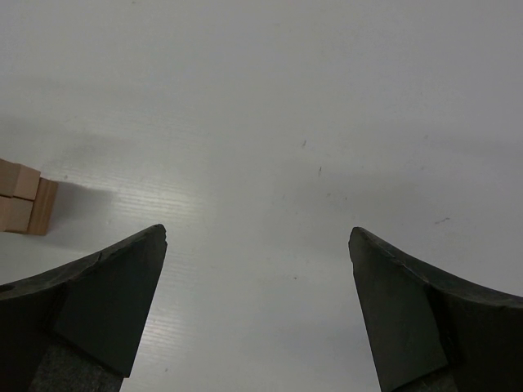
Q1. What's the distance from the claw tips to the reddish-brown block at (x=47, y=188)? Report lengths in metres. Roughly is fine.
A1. about 0.30 metres

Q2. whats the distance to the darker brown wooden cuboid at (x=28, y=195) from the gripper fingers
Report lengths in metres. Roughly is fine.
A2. about 0.28 metres

